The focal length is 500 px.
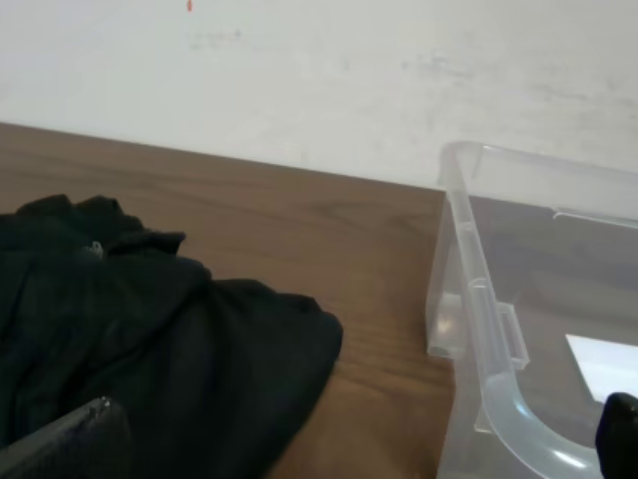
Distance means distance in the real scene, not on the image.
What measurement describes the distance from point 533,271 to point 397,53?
0.959 feet

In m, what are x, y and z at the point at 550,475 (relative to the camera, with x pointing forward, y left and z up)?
(0.134, -0.066, -0.067)

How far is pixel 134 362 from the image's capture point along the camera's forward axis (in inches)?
10.17

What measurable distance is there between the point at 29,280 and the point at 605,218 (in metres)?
0.385

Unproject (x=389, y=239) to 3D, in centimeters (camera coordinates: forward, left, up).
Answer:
(49.7, -7.2, 0.0)

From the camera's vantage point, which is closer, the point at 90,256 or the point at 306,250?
the point at 90,256

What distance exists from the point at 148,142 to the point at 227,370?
0.427 metres

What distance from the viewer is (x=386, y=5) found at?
0.523 metres

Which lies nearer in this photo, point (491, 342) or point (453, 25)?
point (491, 342)

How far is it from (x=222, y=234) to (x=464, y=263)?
0.295m

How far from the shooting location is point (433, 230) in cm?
52.4

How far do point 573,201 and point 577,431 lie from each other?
16.6 cm

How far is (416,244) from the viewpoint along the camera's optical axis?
49.4 centimetres

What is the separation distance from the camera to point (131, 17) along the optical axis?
55.2cm

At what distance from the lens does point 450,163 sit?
33.0cm

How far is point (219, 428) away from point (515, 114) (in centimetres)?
48.8

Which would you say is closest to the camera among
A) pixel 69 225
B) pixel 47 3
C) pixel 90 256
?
pixel 90 256

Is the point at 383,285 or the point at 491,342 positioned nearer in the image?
the point at 491,342

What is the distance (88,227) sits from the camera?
1.145 ft

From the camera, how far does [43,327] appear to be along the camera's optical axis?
0.249m

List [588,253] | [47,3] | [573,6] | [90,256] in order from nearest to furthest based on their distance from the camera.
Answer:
[90,256] → [588,253] → [573,6] → [47,3]

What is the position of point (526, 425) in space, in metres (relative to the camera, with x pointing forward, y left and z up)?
(0.143, -0.062, -0.056)

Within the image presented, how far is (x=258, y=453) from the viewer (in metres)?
0.244
